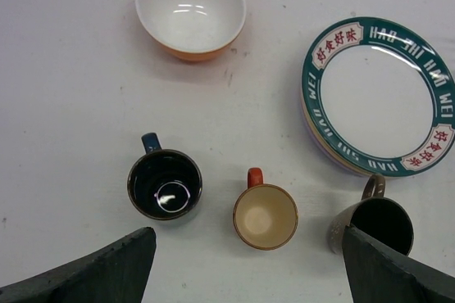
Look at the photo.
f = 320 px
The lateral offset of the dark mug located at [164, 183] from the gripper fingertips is 9.6 centimetres to the left.
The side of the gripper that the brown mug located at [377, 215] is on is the right.
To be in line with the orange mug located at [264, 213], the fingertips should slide 1.0 centimetres to the right.
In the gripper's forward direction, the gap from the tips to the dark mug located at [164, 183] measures 15.7 centimetres.
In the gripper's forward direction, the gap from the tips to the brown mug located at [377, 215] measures 11.8 centimetres.
